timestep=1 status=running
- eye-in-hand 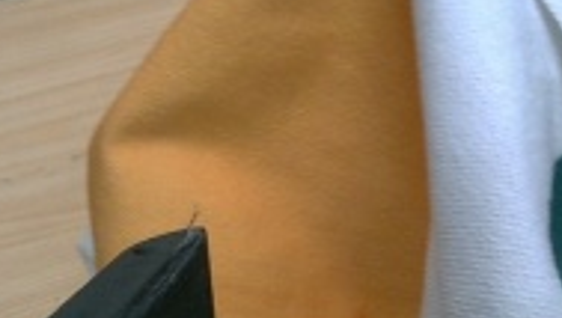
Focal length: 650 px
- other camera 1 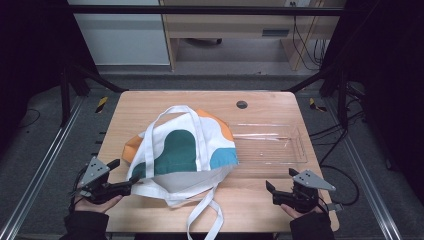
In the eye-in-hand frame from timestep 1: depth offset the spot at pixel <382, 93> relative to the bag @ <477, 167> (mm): 58
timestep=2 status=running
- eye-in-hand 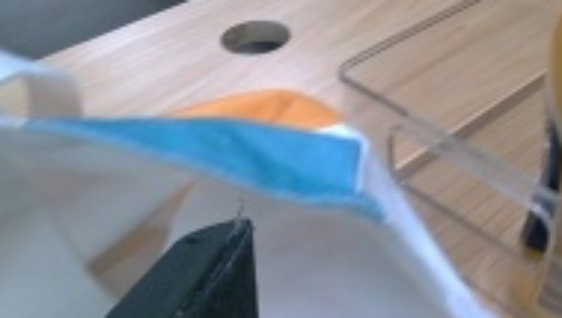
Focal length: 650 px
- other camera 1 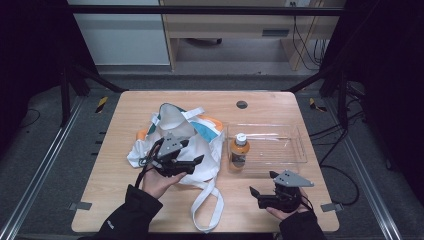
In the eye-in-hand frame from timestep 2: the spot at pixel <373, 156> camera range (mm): 233
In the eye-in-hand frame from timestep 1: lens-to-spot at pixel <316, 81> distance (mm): 160
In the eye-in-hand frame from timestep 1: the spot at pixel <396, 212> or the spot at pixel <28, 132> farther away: spot at pixel <28, 132>
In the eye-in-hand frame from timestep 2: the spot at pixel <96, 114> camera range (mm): 430
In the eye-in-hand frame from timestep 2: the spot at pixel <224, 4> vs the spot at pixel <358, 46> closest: spot at pixel <358, 46>
